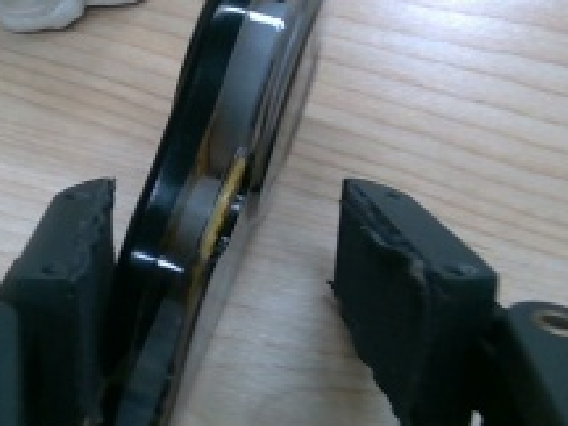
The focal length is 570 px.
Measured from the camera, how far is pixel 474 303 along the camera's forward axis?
0.070 meters

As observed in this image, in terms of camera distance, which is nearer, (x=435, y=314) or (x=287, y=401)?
(x=435, y=314)

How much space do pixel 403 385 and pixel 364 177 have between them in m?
0.061

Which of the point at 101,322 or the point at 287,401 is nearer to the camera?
the point at 101,322

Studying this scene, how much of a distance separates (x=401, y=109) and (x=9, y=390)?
0.360ft

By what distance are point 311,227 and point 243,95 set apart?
49mm

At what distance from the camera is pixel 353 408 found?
105 mm

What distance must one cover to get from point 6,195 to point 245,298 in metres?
0.056

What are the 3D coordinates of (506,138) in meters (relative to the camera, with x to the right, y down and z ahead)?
(0.048, -0.017, 0.137)

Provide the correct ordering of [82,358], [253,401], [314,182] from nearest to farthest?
[82,358], [253,401], [314,182]

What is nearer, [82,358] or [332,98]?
[82,358]

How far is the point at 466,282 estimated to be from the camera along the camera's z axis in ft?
0.227

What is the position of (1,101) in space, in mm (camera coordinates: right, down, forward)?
(-68, -27, 128)

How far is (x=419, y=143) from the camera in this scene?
0.134m

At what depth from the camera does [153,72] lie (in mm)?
137

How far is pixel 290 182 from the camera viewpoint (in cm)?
12.6

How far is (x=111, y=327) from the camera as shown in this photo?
0.076 m

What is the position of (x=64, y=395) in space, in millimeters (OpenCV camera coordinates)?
(-26, 22, 65)

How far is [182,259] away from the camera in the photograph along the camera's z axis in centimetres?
7.6

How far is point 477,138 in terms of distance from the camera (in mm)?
137

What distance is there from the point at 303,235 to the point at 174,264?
4.8 cm

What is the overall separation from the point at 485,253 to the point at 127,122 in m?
0.081

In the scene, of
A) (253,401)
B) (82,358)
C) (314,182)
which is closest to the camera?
(82,358)
